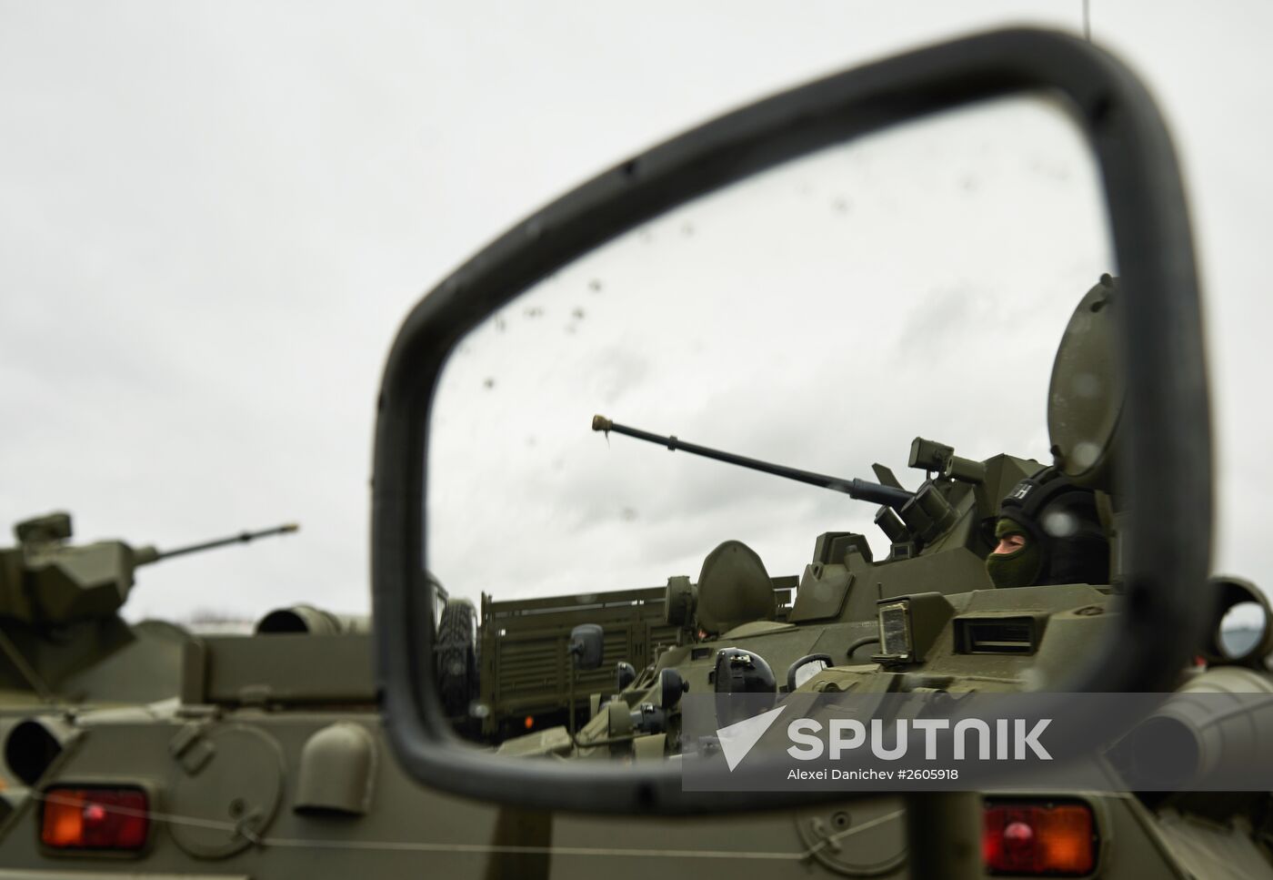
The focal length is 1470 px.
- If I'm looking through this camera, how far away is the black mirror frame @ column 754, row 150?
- 51.4 cm
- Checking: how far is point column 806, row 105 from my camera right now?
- 49.5 cm
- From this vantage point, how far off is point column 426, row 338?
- 60.5 cm
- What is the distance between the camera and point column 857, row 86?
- 48.8 cm
